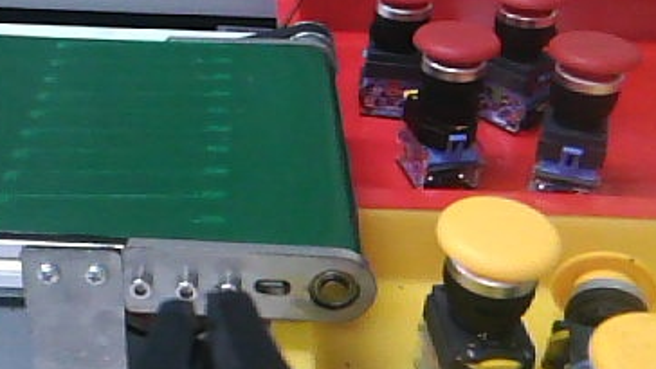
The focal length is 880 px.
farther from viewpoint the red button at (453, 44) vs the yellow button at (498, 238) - the red button
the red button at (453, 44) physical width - 36 mm
